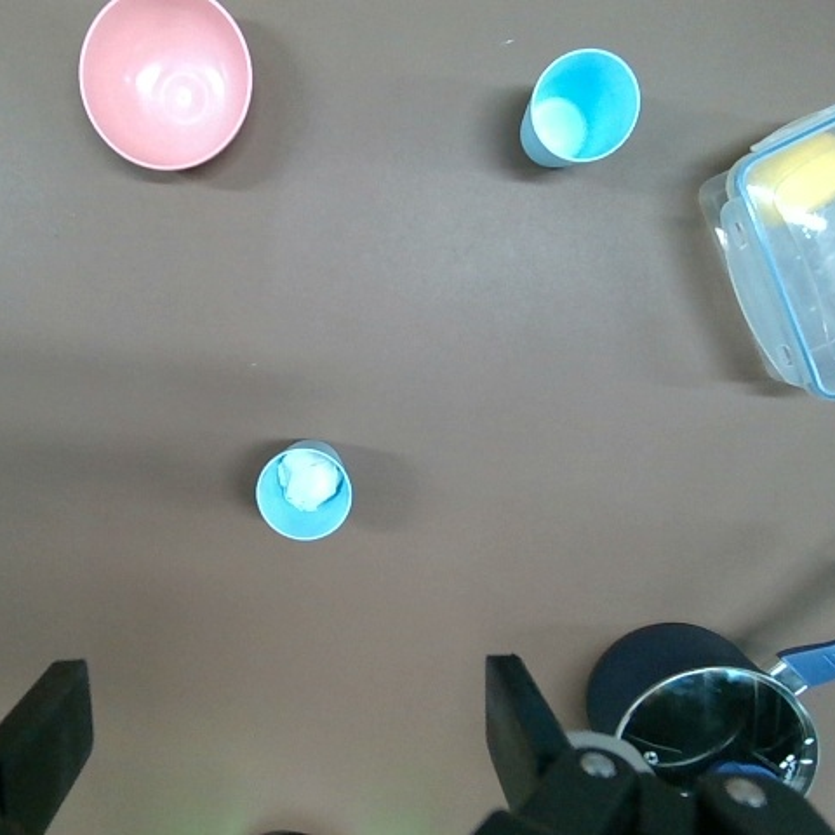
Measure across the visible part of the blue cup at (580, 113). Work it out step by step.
Physical size ≈ 8.4 cm
Endpoints: (580, 49), (580, 162)
Size in pixels = 162 - 49 = 113 px
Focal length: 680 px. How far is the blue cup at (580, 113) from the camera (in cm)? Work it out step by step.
Depth = focal length × physical size / size in pixels = 680 × 8.4 / 113 = 50.5 cm
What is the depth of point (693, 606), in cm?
62.5
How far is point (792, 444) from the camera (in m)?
0.590
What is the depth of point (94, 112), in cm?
52.9
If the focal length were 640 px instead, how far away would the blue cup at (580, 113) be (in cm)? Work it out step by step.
Depth = focal length × physical size / size in pixels = 640 × 8.4 / 113 = 47.6 cm
